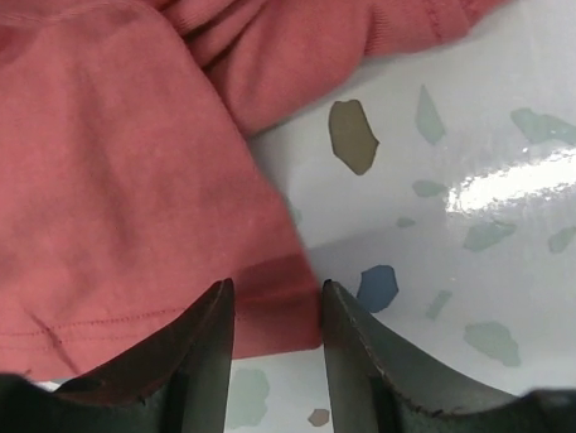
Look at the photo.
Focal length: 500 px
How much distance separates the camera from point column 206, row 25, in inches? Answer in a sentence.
That's 4.7 inches.
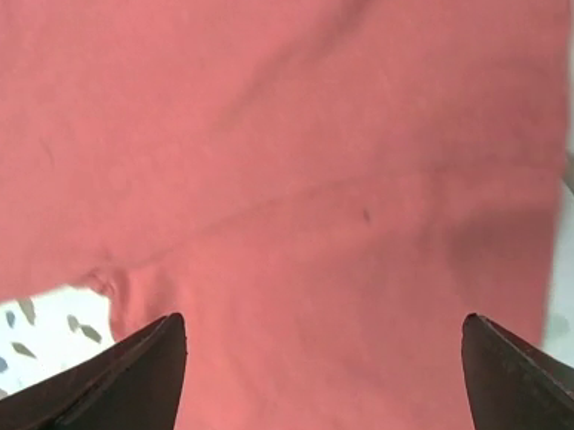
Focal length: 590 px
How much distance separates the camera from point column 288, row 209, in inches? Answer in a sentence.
That's 9.2 inches.
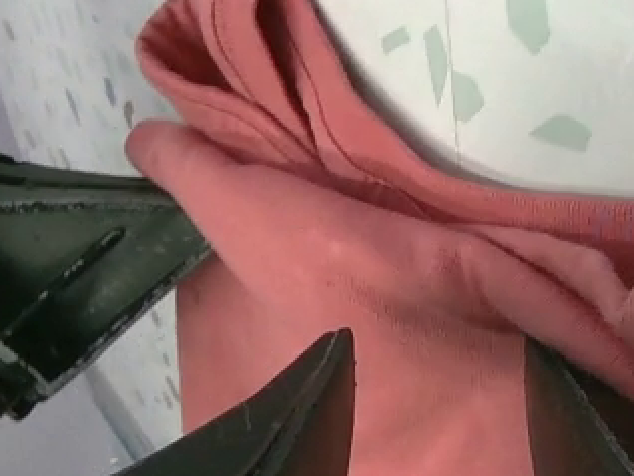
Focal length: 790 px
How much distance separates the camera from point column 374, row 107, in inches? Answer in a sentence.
That's 7.0 inches.
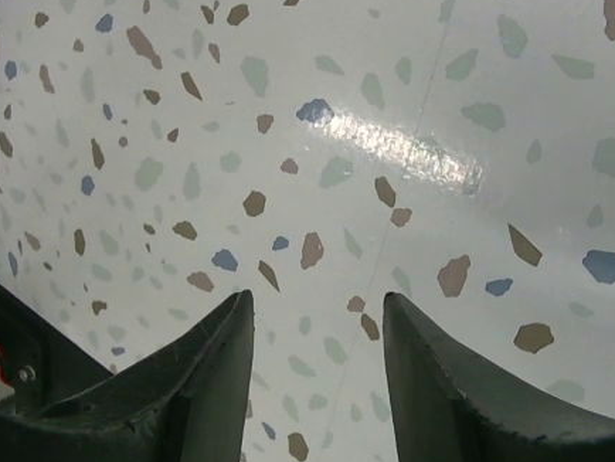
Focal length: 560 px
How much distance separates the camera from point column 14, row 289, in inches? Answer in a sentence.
That's 18.1 inches.
